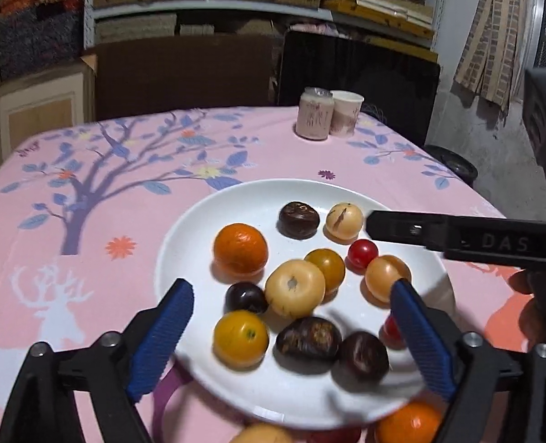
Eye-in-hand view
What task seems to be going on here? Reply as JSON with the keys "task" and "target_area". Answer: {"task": "moving fruit-like items onto or off a plate with a gripper", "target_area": "white plate on the table"}
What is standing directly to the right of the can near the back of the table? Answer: A pale cup
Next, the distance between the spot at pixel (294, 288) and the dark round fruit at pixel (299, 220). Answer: About 9.8 centimeters apart.
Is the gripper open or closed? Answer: Open
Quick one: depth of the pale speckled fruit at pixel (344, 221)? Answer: I'd estimate 27.5 centimeters.
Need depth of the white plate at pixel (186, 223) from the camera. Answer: The camera is 24.7 centimeters from the white plate at pixel (186, 223).
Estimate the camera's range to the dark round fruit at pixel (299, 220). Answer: 27.9 centimeters, roughly.
